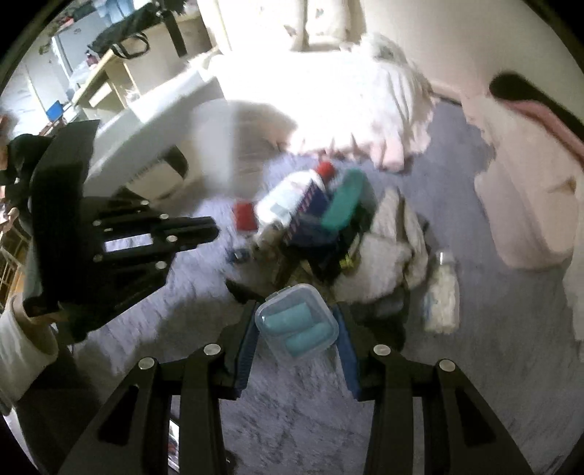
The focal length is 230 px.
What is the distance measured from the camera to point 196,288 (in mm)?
245

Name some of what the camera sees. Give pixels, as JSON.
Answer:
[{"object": "dark blue packet", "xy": [310, 208]}, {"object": "clear plastic case", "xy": [296, 322]}, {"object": "clear jar", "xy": [442, 296]}]

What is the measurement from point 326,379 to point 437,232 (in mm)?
211

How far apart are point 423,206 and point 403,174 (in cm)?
5.7

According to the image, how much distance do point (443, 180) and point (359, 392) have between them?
0.325 m

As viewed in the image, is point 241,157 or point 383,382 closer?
point 383,382

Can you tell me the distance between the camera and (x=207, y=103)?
9.57 inches

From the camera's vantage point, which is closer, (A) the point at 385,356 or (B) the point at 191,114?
(A) the point at 385,356

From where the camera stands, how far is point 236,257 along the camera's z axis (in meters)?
0.259

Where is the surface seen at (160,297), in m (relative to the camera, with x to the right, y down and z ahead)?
(-0.166, 0.061, 0.241)

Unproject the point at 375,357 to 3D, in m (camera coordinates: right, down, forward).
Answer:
(0.029, 0.039, 0.070)

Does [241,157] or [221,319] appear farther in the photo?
[241,157]

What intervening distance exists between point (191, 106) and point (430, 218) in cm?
34.6

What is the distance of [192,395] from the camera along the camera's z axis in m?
0.052

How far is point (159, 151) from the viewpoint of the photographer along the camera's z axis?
25.1cm

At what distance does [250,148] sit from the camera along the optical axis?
35.2cm

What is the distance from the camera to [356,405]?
17.2cm

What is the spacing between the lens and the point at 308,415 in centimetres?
17.0
